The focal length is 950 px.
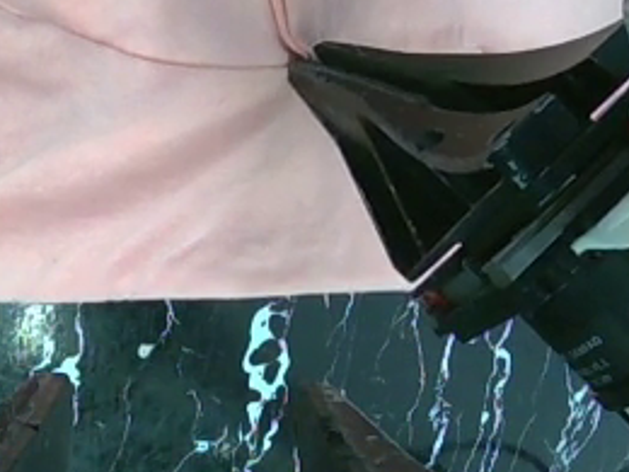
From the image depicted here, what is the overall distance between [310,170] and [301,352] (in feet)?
0.266

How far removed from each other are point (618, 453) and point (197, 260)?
1.552 feet

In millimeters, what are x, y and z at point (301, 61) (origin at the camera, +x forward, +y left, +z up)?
(320, 5, 58)

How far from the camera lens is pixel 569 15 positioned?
45.0 centimetres

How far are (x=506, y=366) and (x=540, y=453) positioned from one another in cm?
10.0

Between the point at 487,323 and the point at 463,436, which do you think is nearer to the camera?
the point at 487,323

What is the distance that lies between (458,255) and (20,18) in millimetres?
131

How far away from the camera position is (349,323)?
1.320 feet

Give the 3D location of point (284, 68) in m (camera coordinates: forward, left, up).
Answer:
(0.317, 0.011, 0.055)

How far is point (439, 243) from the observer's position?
0.270 metres

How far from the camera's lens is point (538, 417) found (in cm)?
56.9

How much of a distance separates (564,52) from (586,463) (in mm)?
462

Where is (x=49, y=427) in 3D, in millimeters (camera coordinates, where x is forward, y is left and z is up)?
(125, 36, -26)

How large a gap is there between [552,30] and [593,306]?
23.0cm

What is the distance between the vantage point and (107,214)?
274 millimetres

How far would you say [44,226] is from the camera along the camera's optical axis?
257 mm

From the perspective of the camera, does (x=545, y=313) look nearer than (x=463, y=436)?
Yes

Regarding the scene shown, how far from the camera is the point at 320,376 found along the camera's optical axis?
1.303 ft

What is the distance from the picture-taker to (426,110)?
267 millimetres

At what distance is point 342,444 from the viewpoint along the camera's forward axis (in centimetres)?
11.3
